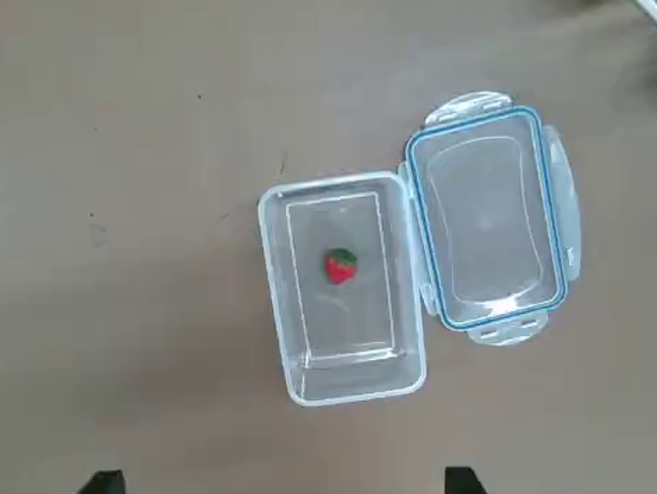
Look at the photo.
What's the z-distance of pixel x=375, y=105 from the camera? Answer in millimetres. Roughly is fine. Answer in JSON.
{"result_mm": 522}
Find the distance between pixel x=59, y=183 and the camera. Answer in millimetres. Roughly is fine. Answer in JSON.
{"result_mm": 526}
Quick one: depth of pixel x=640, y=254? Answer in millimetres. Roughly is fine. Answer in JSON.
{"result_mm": 543}
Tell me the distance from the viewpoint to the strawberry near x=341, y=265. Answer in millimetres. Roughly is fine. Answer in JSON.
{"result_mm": 525}
